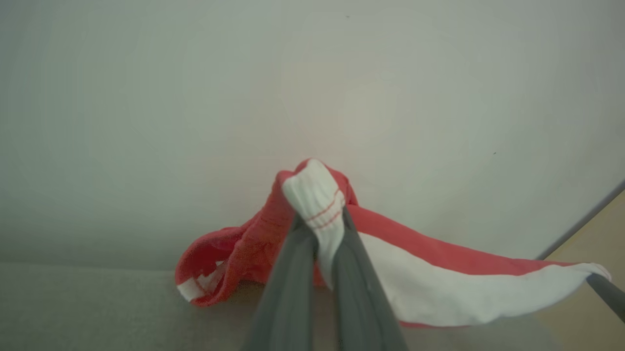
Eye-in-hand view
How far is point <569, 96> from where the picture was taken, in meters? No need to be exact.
0.40m
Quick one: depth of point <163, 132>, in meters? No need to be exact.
0.25m
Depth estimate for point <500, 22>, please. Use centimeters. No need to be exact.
29cm
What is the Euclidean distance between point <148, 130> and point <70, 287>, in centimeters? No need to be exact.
15cm
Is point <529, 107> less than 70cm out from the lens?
yes
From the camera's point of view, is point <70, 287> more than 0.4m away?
no
